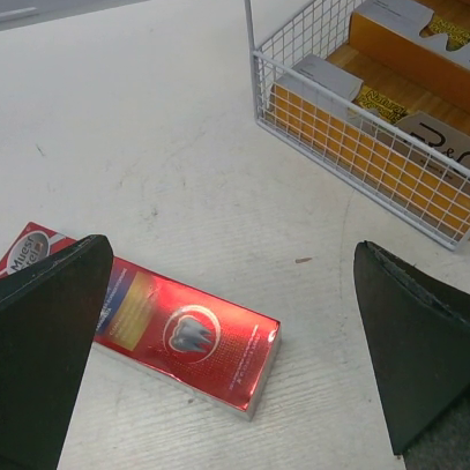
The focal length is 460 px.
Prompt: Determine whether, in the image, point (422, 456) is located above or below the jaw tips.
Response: In the image, point (422, 456) is below the jaw tips.

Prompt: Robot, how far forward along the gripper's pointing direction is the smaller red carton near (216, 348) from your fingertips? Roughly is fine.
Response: Approximately 2cm.

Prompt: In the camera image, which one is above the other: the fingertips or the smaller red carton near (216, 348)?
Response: The fingertips appear above the smaller red carton near (216, 348) in the camera image.

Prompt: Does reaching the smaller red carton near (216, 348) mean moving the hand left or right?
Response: Pretty sure it's left.

